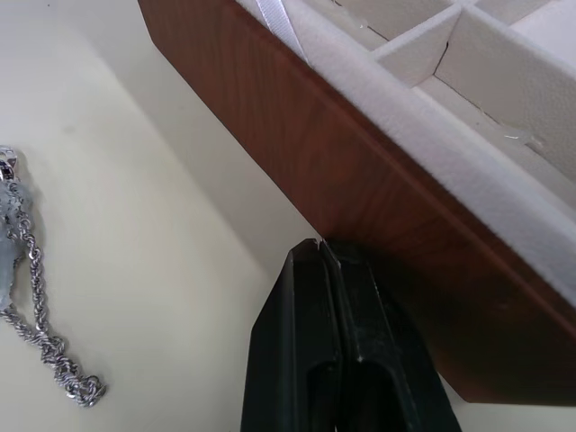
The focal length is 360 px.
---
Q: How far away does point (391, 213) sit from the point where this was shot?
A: Roughly 2.7 inches.
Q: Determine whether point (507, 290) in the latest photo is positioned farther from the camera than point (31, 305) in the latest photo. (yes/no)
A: No.
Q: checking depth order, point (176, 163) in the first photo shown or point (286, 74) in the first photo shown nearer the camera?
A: Closer: point (286, 74) in the first photo shown
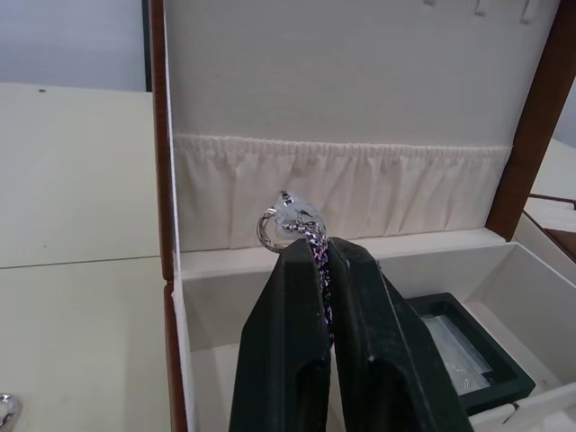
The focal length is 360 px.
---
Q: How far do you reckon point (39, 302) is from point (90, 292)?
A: It comes to 1.0 inches.
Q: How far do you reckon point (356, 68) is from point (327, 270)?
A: My estimate is 4.7 inches.
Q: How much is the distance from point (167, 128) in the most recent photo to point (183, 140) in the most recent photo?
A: Somewhere around 0.6 inches.
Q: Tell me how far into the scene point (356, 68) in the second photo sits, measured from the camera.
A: 6.7 inches from the camera.
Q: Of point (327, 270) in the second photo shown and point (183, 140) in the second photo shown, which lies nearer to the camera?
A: Closer: point (327, 270) in the second photo shown
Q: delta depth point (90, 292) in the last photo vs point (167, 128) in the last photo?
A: by 3.0 inches
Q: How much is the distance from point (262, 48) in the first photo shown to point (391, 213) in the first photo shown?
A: roughly 1.7 inches
